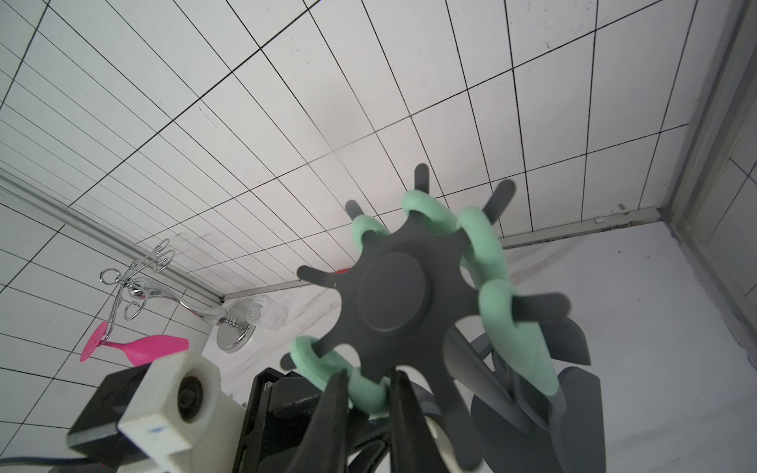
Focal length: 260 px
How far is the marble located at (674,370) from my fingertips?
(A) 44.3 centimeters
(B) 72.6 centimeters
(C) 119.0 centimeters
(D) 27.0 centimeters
(A)

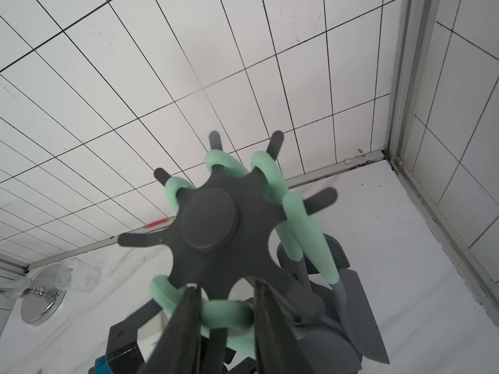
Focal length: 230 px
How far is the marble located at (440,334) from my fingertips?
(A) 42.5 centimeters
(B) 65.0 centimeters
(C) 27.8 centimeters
(A)

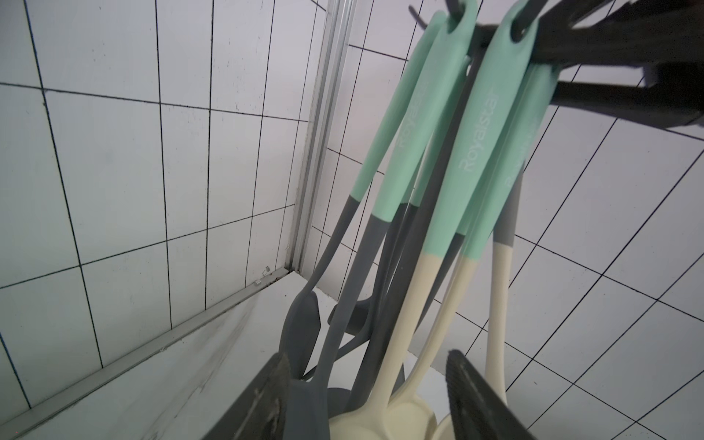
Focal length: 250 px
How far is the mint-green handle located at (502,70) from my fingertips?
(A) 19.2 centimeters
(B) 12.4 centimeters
(B)

